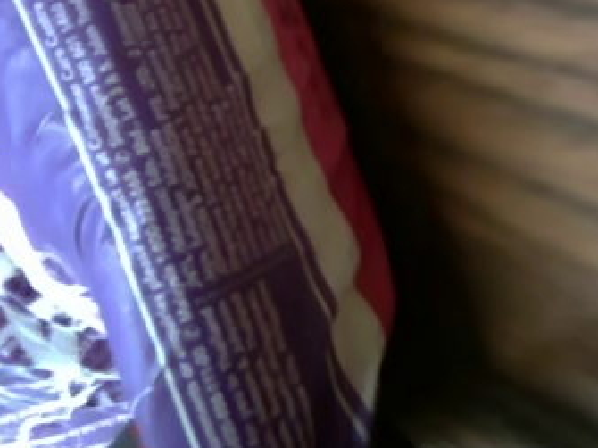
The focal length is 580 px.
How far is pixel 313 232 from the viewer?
0.075 metres

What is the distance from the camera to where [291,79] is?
0.254 feet

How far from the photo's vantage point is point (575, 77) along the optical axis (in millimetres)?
67

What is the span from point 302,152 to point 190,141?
16mm

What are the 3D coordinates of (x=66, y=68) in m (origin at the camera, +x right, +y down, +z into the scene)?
(-0.027, -0.018, 0.064)

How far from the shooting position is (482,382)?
94 mm

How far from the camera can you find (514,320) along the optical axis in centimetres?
8.5

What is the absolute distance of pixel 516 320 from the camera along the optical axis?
0.277 ft

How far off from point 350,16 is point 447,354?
0.058 meters

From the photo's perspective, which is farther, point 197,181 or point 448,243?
point 448,243

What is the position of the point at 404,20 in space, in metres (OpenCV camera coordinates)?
(0.015, -0.030, 0.084)

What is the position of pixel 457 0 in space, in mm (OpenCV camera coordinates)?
(21, -30, 76)

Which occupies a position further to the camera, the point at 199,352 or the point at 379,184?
the point at 379,184

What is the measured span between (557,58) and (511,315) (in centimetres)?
3.7

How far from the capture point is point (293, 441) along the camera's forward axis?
70 mm

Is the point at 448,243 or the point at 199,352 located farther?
the point at 448,243

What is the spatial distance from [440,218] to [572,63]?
31mm

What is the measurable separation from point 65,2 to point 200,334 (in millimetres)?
41

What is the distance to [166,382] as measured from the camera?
6.4 centimetres

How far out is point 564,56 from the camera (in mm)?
67

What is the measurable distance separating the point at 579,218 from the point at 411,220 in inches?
1.13
